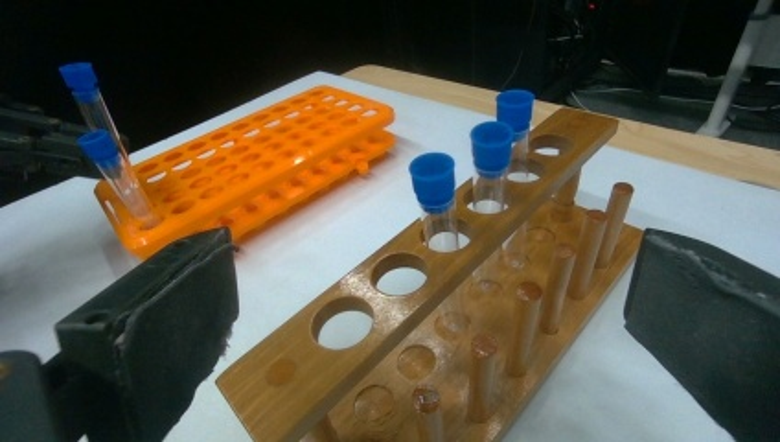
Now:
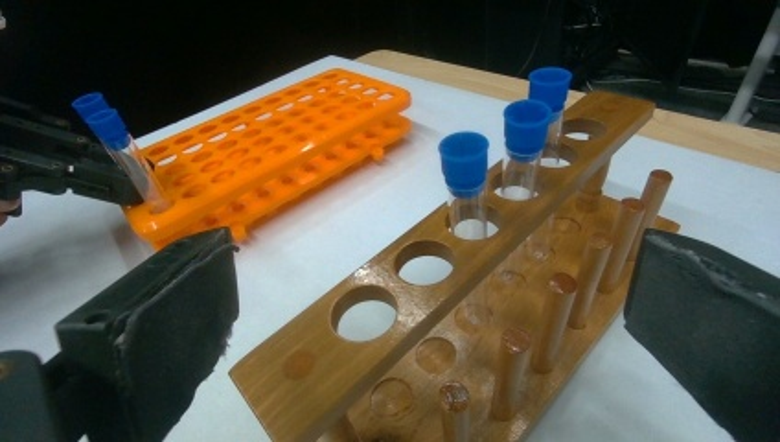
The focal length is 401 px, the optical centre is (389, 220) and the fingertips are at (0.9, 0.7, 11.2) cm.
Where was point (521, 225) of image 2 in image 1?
[491, 237]
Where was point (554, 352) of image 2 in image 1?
[526, 357]
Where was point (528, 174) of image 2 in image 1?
[497, 188]
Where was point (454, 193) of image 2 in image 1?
[426, 210]
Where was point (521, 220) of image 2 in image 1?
[491, 232]
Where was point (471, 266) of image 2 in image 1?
[443, 276]
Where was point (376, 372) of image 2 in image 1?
[353, 378]
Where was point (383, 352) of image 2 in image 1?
[360, 359]
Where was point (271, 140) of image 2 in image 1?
[259, 156]
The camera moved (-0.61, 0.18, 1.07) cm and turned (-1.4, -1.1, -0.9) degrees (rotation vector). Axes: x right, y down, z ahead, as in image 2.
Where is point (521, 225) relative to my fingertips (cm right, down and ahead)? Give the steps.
Match in image 1: (491, 237)
Lens distortion: small
Corrected for the turn = (491, 237) rotated by (1.4, 1.1, 0.9) degrees = (499, 229)
Parallax in x = 499 - 521 = -22 px
Pixels from centre = 499 - 389 = 110 px
Depth = (focal length * move right - pixels from centre * move ahead) / parallax = (401 * (-0.61) - 110 * 1.07) / (-22) = (-244.61 - 117.7) / (-22) = -362.31 / (-22) = 16.5 cm
Right of the camera = (x - centre x) * depth / focal length = (521 - 389) * 16.5 / 401 = 5.4 cm
Down from the camera = (y - centre y) * depth / focal length = (225 - 220) * 16.5 / 401 = 0.2 cm
From the fingertips = (right, down, depth) - fingertips = (5.4, 0.2, 16.5) - (0.9, 0.7, 11.2) = (4.5, -0.5, 5.3) cm
Between the fingers? no
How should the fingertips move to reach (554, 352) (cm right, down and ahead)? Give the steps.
Match in image 1: (526, 357)
Lens distortion: small
Corrected for the turn = (526, 357) rotated by (1.4, 1.1, 0.9) degrees = (531, 349)
Parallax in x = 531 - 554 = -23 px
Pixels from centre = 531 - 389 = 142 px
Depth = (focal length * move right - pixels from centre * move ahead) / parallax = (401 * (-0.61) - 142 * 1.07) / (-23) = (-244.61 - 151.94) / (-23) = -396.55 / (-23) = 17.2 cm
Right of the camera = (x - centre x) * depth / focal length = (554 - 389) * 17.2 / 401 = 7.1 cm
Down from the camera = (y - centre y) * depth / focal length = (352 - 220) * 17.2 / 401 = 5.7 cm
From the fingertips = (right, down, depth) - fingertips = (7.1, 5.7, 17.2) - (0.9, 0.7, 11.2) = (6.2, 5.0, 6.0) cm
Between the fingers? no
